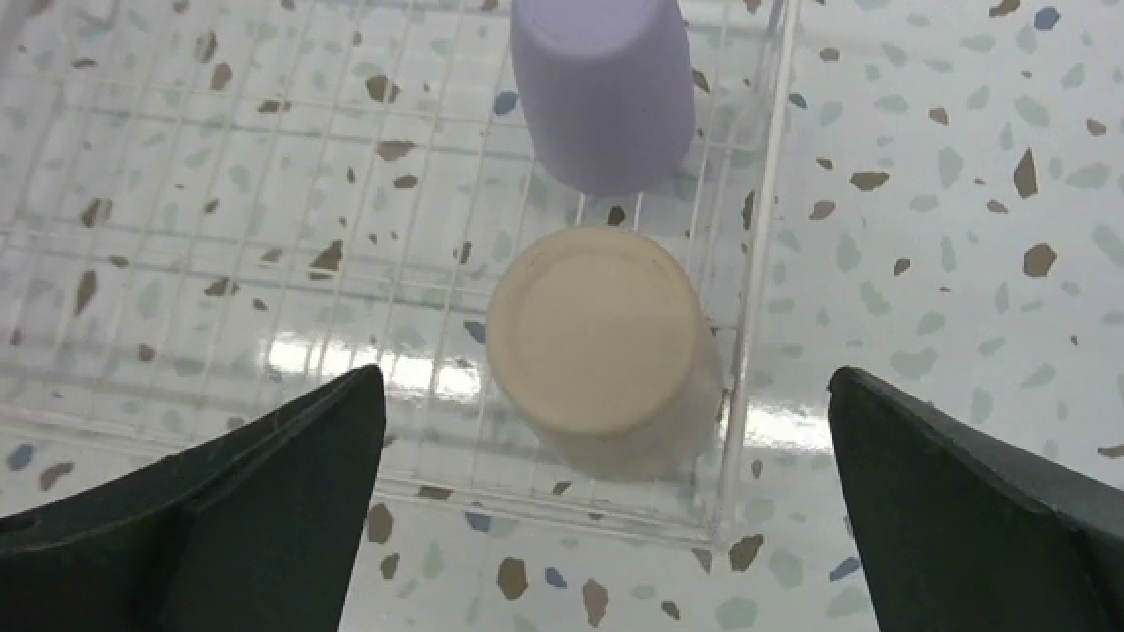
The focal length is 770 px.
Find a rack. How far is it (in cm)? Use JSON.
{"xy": [257, 179], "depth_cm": 42.5}
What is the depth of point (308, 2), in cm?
44.8
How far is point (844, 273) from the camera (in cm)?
38.8
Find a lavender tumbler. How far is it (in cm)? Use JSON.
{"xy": [599, 38], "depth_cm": 26.1}
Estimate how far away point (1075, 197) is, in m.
0.388
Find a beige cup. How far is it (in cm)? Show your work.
Pixel: (603, 352)
Edge pixels: (517, 408), (696, 303)
Size in the image = √((696 − 517)² + (408 − 303)²) = 208 px
Physical size ≈ 5.7 cm
Depth = focal length × physical size / size in the image = 770 × 5.7 / 208 = 21.1 cm
